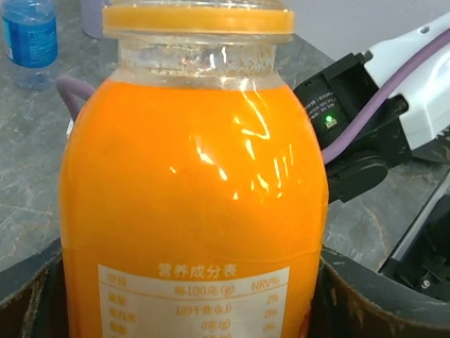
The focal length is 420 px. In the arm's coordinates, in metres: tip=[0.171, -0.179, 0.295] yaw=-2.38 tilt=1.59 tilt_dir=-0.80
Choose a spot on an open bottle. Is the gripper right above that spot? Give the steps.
Open bottle: pixel (193, 238)
Where the gripper would land: (189, 227)
Offset right in the picture ≈ -0.011 m
Offset up in the picture ≈ -0.042 m
Picture right, in the arm's axes = (cos(yaw), sin(yaw)) = (cos(-2.38), sin(-2.38)) = (-0.724, -0.690)
Picture up, in the arm's axes = (-sin(yaw), cos(yaw)) = (0.690, -0.724)
Move = offset right × picture right + offset up × picture up = -0.011 × (-0.724, -0.690) + (-0.042) × (0.690, -0.724) = (-0.021, 0.038) m
New position = tip + move = (0.171, -0.179) + (-0.021, 0.038) = (0.150, -0.141) m
Distance to move = √((-0.021)² + 0.038²) = 0.043 m
Lined up (within 0.02 m)? 0.043 ≥ 0.02, so no
